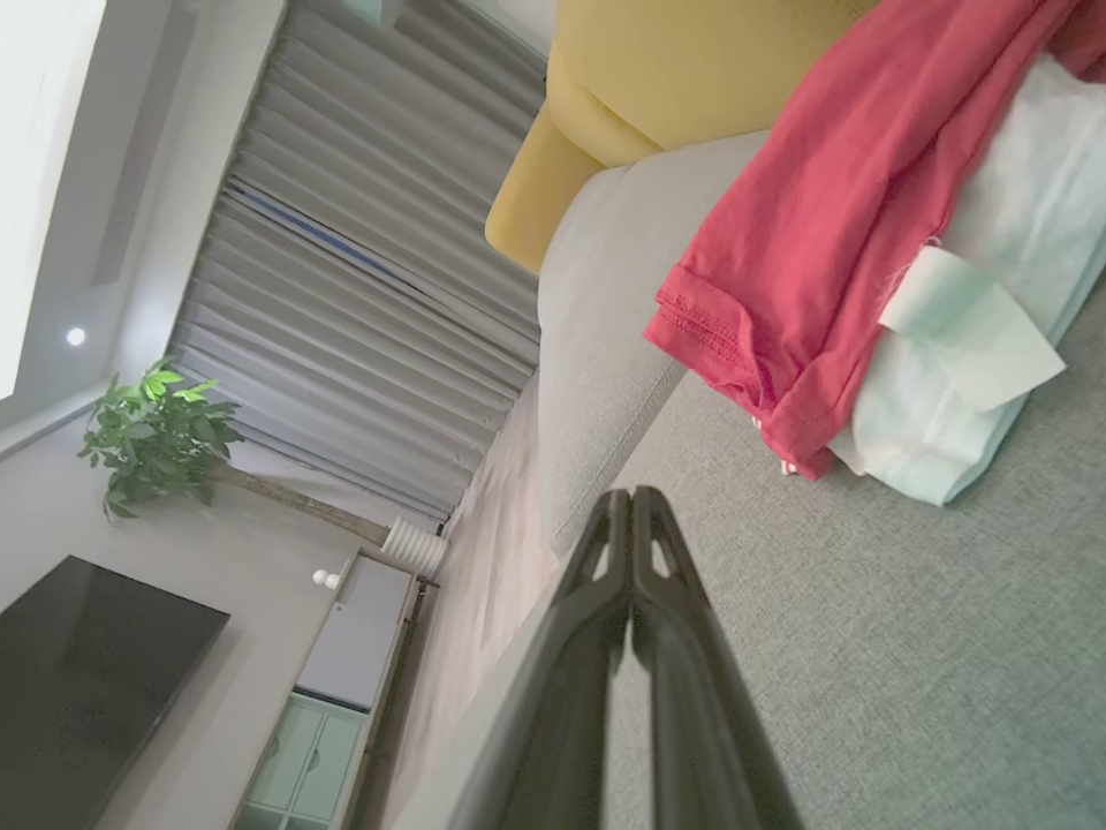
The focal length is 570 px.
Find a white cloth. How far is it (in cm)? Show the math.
Location: (1052, 194)
Endpoints: (897, 489), (1102, 85)
Apparent span = sqrt((1102 - 897)^2 + (489 - 85)^2) = 453 px
True span ≈ 12.2 cm
Depth = focal length * true span / apparent span = 570 * 12.2 / 453 = 15.4 cm
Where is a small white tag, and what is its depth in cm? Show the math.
Location: (949, 309)
Endpoints: (906, 272), (1029, 388)
Apparent span = sqrt((1029 - 906)^2 + (388 - 272)^2) = 169 px
True span ≈ 4.7 cm
Depth = focal length * true span / apparent span = 570 * 4.7 / 169 = 15.9 cm
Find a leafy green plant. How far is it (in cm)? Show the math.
Location: (160, 436)
Endpoints: (78, 457), (227, 421)
Apparent span = sqrt((227 - 78)^2 + (457 - 421)^2) = 153 px
True span ≈ 78.5 cm
Depth = focal length * true span / apparent span = 570 * 78.5 / 153 = 292.5 cm
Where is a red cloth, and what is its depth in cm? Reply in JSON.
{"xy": [775, 292], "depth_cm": 22.0}
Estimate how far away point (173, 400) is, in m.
2.929
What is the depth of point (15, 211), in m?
2.342
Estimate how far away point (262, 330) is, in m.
3.503
